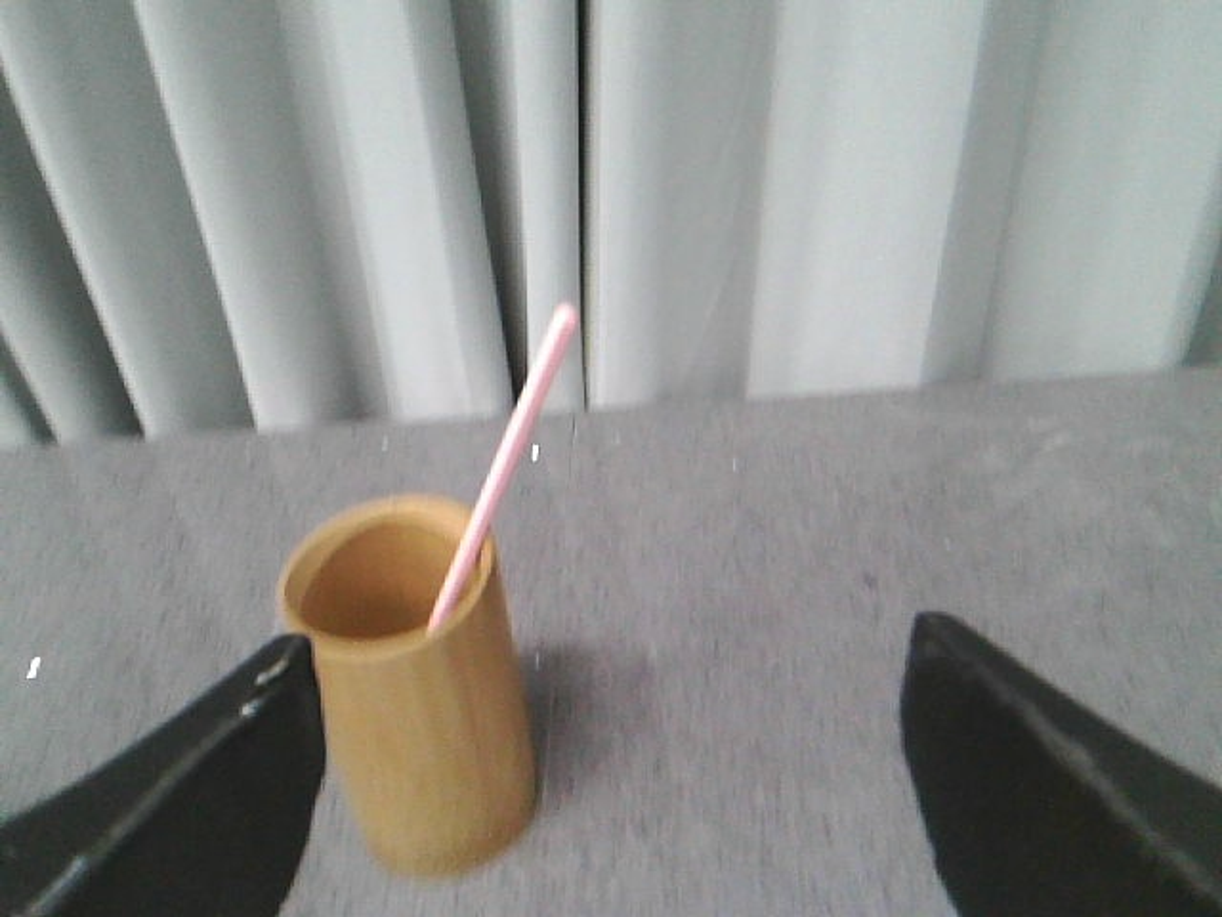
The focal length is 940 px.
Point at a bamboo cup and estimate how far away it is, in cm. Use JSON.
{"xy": [405, 690], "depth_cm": 31.5}
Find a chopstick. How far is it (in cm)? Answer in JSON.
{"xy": [501, 472], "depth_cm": 34.0}
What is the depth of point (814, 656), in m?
0.458
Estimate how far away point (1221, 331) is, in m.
0.670
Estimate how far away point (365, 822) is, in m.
0.367
